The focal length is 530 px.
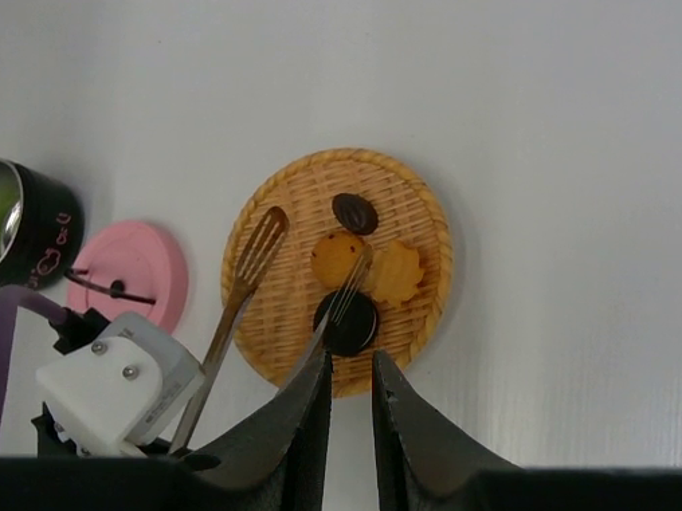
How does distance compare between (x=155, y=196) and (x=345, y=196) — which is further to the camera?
(x=155, y=196)

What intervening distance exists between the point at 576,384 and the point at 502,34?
0.246 m

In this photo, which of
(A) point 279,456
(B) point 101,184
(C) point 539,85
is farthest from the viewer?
(B) point 101,184

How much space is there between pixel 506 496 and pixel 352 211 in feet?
1.126

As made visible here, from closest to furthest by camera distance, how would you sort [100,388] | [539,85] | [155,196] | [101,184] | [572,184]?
[100,388] → [572,184] → [539,85] → [155,196] → [101,184]

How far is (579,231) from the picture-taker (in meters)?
0.322

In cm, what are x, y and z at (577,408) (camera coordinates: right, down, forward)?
(14.0, 9.0, 29.9)

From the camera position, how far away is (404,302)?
13.58 inches

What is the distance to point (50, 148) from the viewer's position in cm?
56.8

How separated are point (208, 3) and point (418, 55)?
23.3cm

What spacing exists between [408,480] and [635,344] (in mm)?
283

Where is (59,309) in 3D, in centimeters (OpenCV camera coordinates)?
(-11.2, 2.2, 21.3)

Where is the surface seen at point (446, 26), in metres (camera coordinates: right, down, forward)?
(0.079, -0.171, 0.397)

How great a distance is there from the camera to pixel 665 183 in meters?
0.308

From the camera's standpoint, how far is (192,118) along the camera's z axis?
1.600 ft

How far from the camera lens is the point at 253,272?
1.311ft

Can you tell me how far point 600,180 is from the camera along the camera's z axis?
1.063 ft

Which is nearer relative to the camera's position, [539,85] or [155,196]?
[539,85]

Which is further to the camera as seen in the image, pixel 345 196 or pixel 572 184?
pixel 345 196

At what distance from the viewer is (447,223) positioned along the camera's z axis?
0.342m

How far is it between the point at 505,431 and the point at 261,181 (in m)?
0.267

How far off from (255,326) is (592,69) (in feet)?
0.954

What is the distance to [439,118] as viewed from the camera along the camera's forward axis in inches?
15.04
